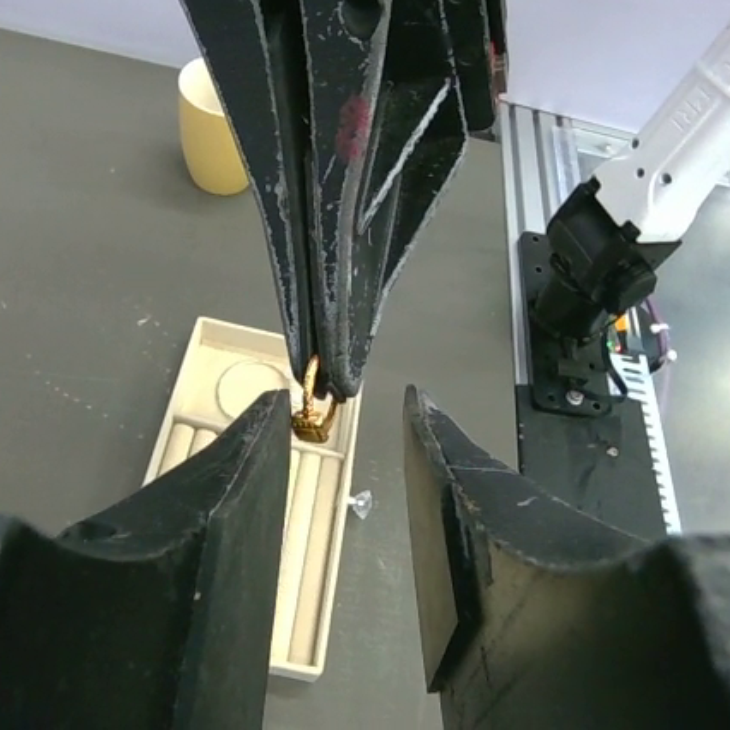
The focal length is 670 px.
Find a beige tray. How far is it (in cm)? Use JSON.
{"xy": [233, 362], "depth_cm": 52.1}
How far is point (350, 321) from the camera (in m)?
0.148
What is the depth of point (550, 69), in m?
0.761
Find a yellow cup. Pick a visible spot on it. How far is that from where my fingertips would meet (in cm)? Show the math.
Where the fingertips would meet: pixel (343, 406), depth ≈ 14.9 cm
Yellow cup: pixel (211, 151), depth ≈ 57.6 cm
Forward = object depth - fingertip depth = 57.6 - 14.9 = 42.7 cm
Right of the fingertips ≈ -11.1 cm
Down from the fingertips ≈ -16.4 cm
Distance = sqrt(forward^2 + right^2 + down^2) = sqrt(42.7^2 + (-11.1)^2 + (-16.4)^2) = 47.1 cm
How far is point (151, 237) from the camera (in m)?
0.581
